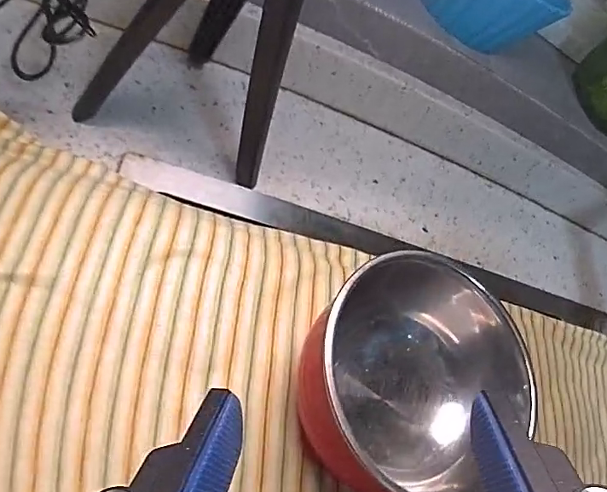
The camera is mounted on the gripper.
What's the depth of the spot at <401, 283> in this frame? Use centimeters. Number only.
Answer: 22.8
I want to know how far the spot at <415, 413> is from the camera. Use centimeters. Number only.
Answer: 23.4
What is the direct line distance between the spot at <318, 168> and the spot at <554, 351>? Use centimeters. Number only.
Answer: 20.6
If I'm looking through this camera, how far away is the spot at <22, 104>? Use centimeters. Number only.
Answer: 26.5
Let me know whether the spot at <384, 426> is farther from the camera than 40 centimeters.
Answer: nope
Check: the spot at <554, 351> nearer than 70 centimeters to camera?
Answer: yep
